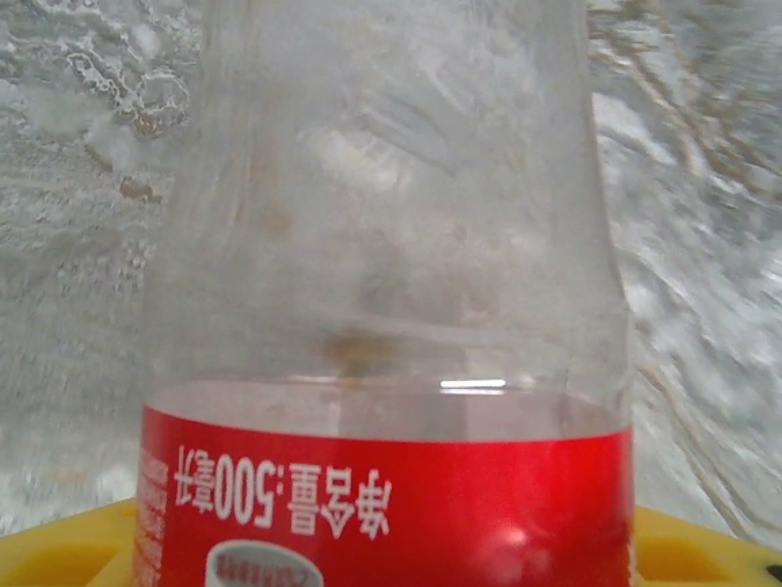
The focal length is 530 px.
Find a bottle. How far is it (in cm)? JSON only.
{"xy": [385, 448], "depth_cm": 4.3}
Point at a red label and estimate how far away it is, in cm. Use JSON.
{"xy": [271, 534], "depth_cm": 4.3}
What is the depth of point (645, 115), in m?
0.169
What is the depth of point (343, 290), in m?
0.153
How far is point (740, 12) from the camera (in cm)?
17.6
